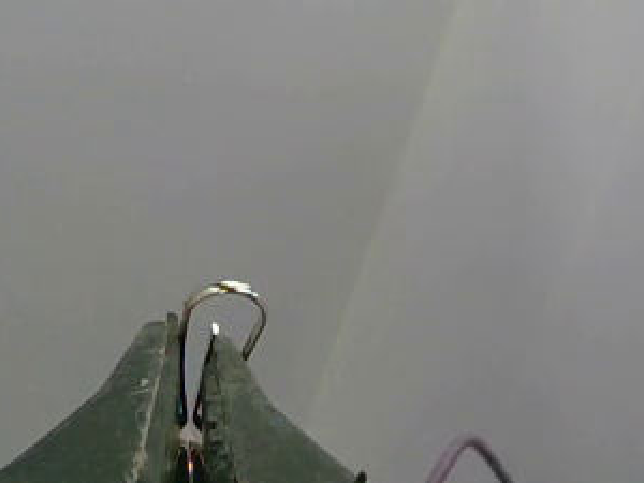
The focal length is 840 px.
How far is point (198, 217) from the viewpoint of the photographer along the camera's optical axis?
2.744 feet

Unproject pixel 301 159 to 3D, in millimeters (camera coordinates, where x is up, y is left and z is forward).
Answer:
(86, 23, 901)

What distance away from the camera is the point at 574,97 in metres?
0.844

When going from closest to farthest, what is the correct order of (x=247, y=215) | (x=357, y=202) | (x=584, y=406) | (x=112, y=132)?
(x=112, y=132) → (x=584, y=406) → (x=247, y=215) → (x=357, y=202)

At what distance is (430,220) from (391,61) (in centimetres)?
17.8

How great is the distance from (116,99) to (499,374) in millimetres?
467

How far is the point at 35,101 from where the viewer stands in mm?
674

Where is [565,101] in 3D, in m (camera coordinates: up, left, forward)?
(0.134, -0.231, 0.849)

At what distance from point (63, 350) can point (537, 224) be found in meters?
0.479

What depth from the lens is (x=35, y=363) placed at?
76.3cm

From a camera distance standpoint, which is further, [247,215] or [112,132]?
[247,215]

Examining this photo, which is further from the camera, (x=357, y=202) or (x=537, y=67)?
(x=357, y=202)

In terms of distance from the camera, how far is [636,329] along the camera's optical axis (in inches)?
31.09

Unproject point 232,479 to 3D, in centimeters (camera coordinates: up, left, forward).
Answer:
(-2.4, 0.9, 8.3)

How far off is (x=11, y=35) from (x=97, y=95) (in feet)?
0.313

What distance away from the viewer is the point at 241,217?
2.869 ft

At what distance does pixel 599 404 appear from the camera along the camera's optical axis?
806 millimetres

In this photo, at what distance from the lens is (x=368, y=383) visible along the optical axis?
3.274 ft

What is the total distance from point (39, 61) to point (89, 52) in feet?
0.146

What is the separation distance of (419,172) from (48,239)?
431 millimetres

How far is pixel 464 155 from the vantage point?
92.7cm

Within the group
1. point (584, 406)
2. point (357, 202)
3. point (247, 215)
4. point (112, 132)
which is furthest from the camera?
point (357, 202)
